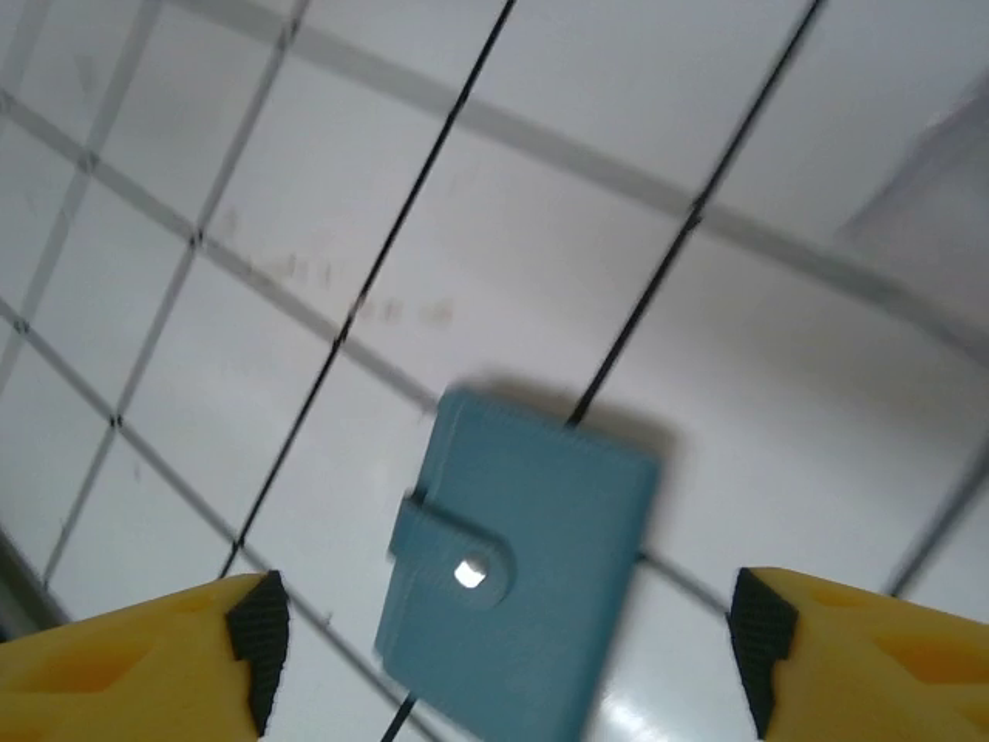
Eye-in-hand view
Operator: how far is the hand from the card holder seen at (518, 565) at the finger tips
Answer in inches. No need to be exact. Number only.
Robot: 4
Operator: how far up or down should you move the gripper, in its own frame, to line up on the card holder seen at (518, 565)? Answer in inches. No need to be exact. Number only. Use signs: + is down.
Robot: 3
